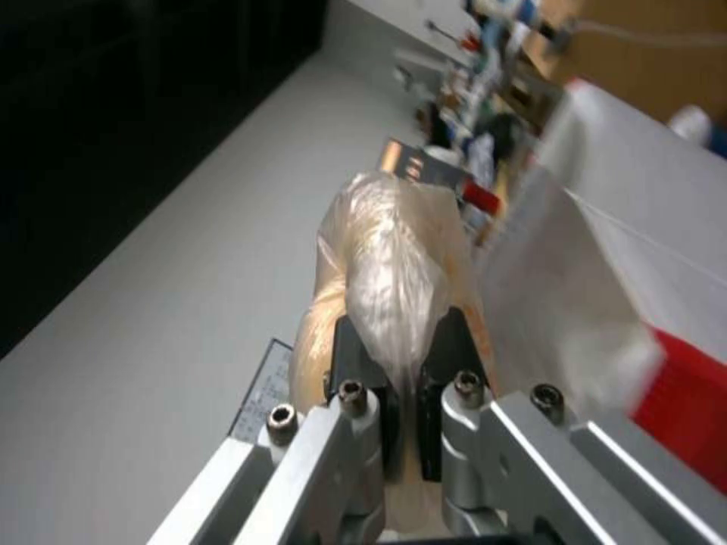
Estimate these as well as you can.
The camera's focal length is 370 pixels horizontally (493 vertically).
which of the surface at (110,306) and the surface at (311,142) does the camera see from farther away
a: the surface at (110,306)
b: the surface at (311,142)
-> b
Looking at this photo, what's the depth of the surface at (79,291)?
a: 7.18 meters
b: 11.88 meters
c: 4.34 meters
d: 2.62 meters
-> d
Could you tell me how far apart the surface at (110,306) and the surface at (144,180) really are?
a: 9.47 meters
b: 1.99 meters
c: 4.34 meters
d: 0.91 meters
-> d
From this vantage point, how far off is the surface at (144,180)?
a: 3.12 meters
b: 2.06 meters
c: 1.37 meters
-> a
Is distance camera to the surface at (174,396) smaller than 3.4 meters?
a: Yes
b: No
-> a
